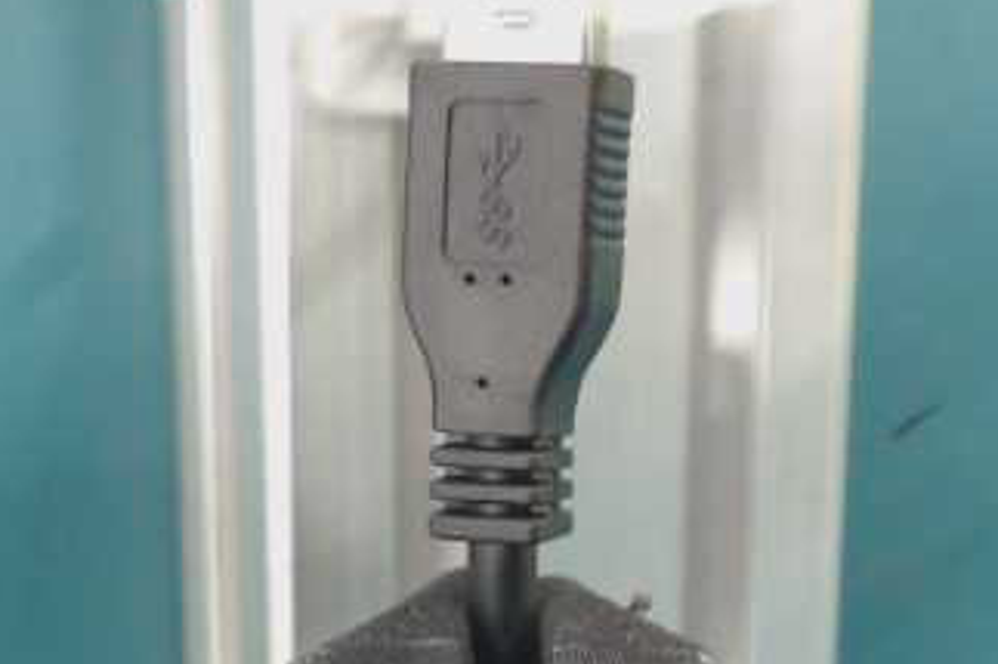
Q: What would you say the width of the plug is? Tell me briefly.
A: Width-wise, the plug comes in at 1.4 centimetres.
Q: Estimate how far from the lens the plug is. Use a full sentence.
A: The picture puts the plug at a depth of 12.8 centimetres.
Q: If you measured the plug with a tape, what would you get along its longest side? Tell me briefly.
A: The estimated length of the plug is 3.1 centimetres.
